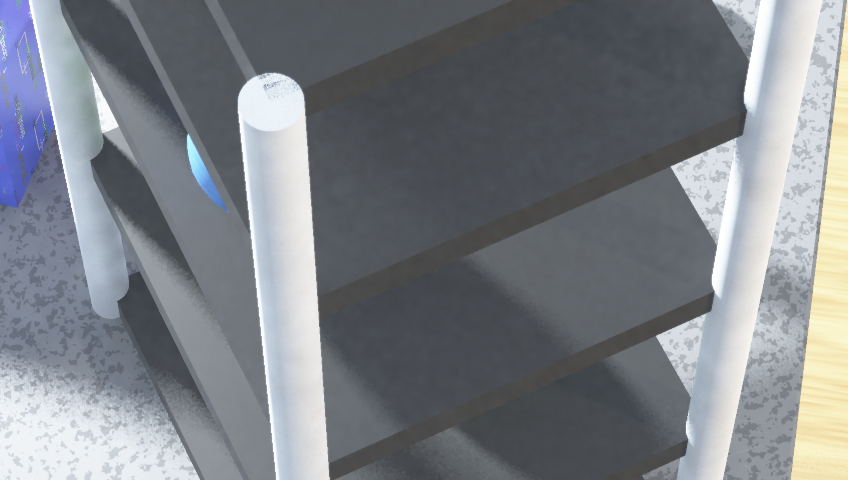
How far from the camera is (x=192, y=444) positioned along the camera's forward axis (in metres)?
1.568

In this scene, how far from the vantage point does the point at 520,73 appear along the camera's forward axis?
1162 mm

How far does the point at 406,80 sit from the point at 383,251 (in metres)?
0.066

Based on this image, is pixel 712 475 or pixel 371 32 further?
pixel 712 475

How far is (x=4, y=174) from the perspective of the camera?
161.3cm

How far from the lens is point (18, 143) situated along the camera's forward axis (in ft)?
5.282

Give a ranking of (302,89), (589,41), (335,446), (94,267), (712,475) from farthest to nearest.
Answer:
(94,267) > (712,475) > (335,446) > (589,41) > (302,89)

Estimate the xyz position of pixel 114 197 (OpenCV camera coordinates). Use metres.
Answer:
(-0.135, -0.019, 1.464)

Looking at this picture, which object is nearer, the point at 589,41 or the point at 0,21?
the point at 589,41

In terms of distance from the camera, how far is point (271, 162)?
1.006 meters

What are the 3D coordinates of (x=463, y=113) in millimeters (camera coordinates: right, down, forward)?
(14, -44, 1155)

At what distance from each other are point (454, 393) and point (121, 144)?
10.80 inches

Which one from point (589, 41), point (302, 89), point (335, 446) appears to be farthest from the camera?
point (335, 446)

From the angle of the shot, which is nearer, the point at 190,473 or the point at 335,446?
the point at 335,446

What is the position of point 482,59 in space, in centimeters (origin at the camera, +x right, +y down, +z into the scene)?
(2.0, -6.3, 116.5)

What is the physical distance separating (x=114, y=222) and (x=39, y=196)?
11.9 cm

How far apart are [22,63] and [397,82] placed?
0.454m

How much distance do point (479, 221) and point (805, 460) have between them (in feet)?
4.003

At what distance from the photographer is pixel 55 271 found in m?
1.628

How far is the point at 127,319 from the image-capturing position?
1.597m

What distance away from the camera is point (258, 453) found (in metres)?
1.410

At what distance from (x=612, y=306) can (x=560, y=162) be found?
0.482 feet

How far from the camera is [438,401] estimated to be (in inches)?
49.76
